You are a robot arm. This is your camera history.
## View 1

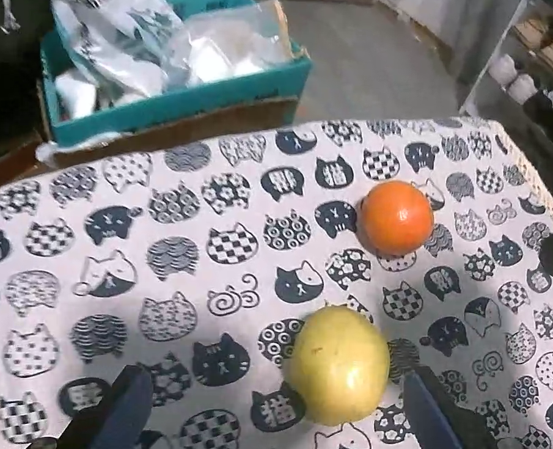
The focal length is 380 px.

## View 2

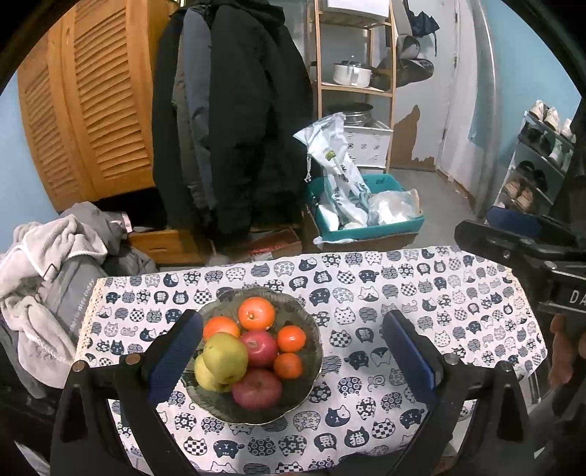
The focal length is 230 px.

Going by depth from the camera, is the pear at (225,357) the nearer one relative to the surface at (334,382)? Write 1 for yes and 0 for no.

1

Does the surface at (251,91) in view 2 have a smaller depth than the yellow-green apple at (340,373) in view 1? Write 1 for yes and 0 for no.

0

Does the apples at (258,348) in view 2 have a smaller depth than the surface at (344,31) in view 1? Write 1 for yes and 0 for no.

1

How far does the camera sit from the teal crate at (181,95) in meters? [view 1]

0.419

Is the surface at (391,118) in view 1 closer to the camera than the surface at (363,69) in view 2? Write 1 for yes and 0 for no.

0

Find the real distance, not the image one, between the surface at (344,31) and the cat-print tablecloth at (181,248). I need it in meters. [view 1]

1.392

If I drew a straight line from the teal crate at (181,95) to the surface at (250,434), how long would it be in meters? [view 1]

0.366

